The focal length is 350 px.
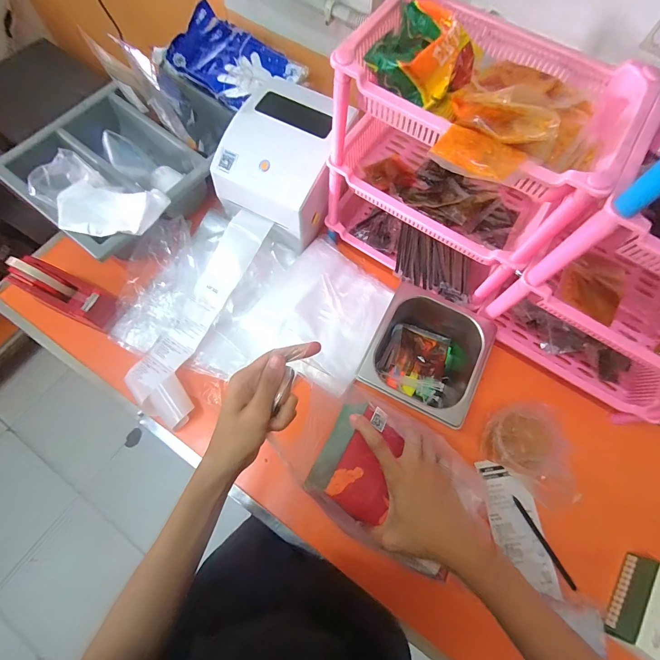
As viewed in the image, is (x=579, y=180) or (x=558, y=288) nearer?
(x=579, y=180)

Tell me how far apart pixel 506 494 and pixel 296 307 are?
436 mm

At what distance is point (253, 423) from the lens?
299 millimetres

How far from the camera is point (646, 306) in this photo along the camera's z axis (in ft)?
1.628

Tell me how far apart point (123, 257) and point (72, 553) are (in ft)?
4.427

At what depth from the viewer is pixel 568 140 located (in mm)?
364

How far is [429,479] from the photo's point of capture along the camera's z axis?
0.351m

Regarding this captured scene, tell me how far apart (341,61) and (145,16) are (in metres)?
1.089

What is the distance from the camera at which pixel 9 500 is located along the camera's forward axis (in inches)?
51.87

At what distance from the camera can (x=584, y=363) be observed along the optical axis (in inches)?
23.80

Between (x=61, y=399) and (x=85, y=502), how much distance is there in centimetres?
41.3

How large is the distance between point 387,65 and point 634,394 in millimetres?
627

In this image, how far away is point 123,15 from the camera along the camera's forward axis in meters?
0.991

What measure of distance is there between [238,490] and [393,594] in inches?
12.10

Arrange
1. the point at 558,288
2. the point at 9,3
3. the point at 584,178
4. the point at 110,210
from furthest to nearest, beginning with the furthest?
the point at 9,3
the point at 110,210
the point at 558,288
the point at 584,178

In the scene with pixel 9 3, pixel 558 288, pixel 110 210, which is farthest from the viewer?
pixel 9 3

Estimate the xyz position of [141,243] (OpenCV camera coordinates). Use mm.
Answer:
(-315, -144, 578)

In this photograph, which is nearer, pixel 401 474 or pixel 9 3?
pixel 401 474

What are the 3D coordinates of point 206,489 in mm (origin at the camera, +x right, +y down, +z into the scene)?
(-106, 137, 297)

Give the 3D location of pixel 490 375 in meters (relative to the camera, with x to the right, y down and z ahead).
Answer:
(0.279, 0.078, 0.602)

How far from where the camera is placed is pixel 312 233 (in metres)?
0.615

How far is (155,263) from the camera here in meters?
0.592

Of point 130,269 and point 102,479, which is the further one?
point 102,479
